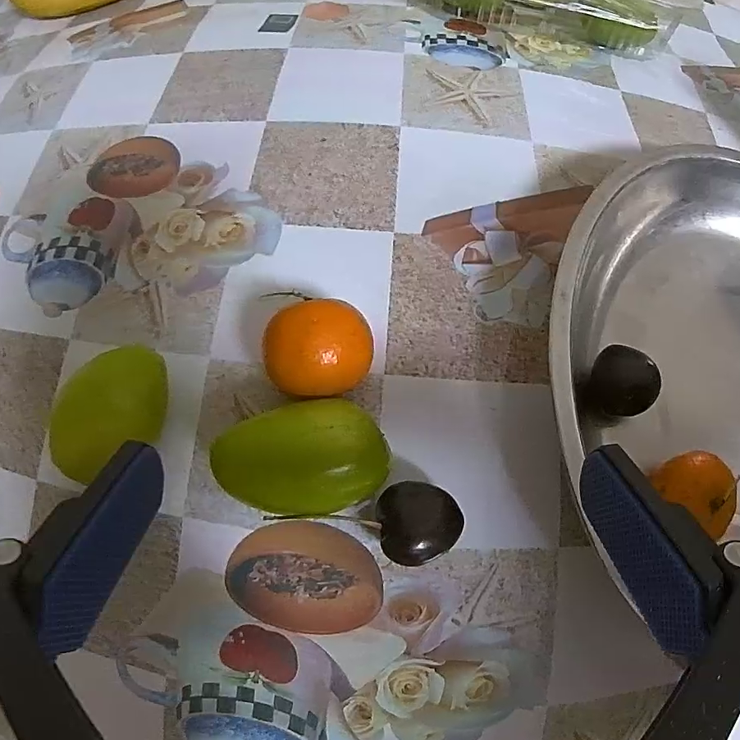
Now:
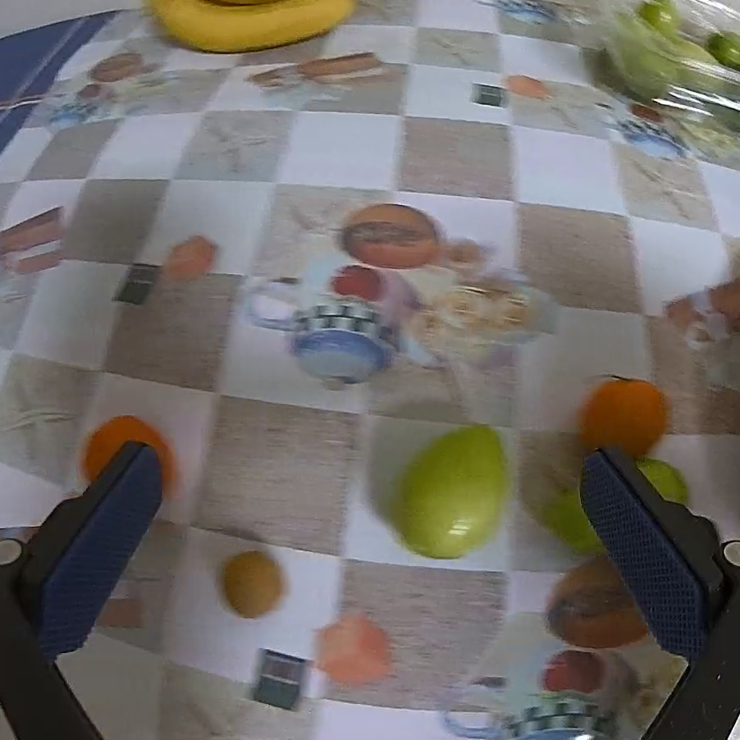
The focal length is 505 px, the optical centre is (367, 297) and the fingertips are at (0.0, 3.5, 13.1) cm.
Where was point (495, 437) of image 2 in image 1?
[160, 363]
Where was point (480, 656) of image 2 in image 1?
[151, 607]
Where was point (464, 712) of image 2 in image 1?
[139, 668]
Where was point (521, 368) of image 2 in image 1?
[226, 292]
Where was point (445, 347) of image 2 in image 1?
[153, 271]
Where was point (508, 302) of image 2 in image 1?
[227, 222]
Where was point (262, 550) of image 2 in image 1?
out of view
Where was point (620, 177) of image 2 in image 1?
[405, 88]
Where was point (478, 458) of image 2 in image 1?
[116, 382]
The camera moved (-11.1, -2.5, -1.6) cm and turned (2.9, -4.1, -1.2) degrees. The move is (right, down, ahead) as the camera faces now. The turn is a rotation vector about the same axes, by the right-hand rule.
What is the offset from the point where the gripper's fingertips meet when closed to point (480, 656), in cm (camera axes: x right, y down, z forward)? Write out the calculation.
Same point in image 1: (151, 607)
Lens distortion: too large to triangulate
Estimated depth: about 15.6 cm
Right of the camera: about 4.4 cm
Down from the camera: about 13.9 cm
Offset = (right, down, depth) - fingertips = (4.4, 13.9, 15.6) - (0.0, 3.5, 13.1) = (4.4, 10.4, 2.5) cm
If I closed now, would that point be between the fingertips? no
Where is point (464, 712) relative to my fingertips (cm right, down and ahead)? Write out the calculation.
Same point in image 1: (139, 668)
Lens distortion: too large to triangulate
Estimated depth: about 14.3 cm
Right of the camera: about 3.7 cm
Down from the camera: about 16.0 cm
Offset = (right, down, depth) - fingertips = (3.7, 16.0, 14.3) - (0.0, 3.5, 13.1) = (3.7, 12.5, 1.2) cm
If I closed now, would that point be between the fingertips? no
